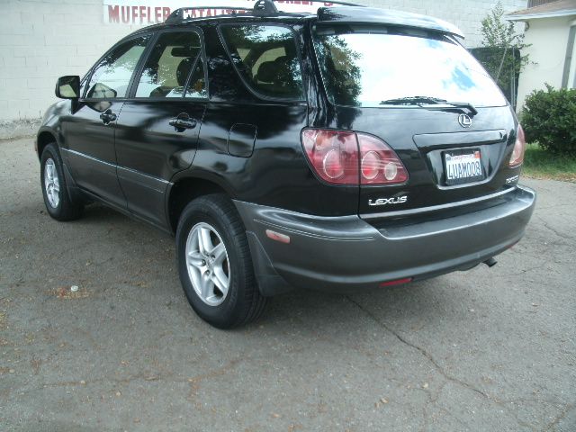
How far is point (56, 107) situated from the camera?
5.28 meters

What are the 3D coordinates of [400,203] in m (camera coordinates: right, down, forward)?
(0.57, -0.06, 2.83)

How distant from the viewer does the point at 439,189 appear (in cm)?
295

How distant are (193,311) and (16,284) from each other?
1.42 metres

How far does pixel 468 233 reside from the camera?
9.98 feet

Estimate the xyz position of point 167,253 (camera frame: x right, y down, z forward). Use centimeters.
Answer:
(-103, 32, 474)

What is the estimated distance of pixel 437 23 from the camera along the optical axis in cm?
349

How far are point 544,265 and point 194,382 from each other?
318 cm

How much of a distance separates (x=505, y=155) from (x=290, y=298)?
1691mm

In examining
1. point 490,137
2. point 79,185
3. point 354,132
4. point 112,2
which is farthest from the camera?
point 112,2

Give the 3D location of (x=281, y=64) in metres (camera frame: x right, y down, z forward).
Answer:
(-0.04, -0.83, 3.05)

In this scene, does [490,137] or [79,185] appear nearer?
[490,137]

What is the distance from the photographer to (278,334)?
11.2ft

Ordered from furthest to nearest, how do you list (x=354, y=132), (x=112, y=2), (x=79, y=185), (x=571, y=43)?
(x=571, y=43) > (x=112, y=2) > (x=79, y=185) > (x=354, y=132)

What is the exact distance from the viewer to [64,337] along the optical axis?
3.31 metres

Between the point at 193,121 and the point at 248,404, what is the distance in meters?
1.69

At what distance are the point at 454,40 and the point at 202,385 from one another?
2661 mm

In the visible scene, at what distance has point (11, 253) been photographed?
4.66 metres

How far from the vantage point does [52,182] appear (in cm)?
550

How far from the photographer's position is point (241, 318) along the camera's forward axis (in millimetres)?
3271

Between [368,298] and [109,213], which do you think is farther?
[109,213]

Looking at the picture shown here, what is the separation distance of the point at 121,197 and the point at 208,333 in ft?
5.00

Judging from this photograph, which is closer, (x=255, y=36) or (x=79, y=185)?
(x=255, y=36)
